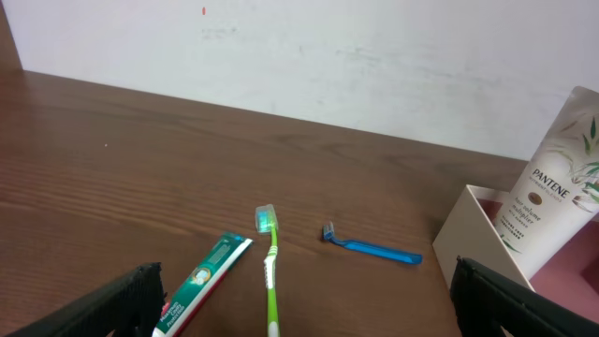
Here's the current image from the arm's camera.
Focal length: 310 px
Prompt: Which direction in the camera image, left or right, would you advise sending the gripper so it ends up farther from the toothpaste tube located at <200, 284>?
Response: right

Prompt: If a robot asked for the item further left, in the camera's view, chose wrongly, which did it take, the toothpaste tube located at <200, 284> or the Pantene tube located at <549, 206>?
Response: the Pantene tube

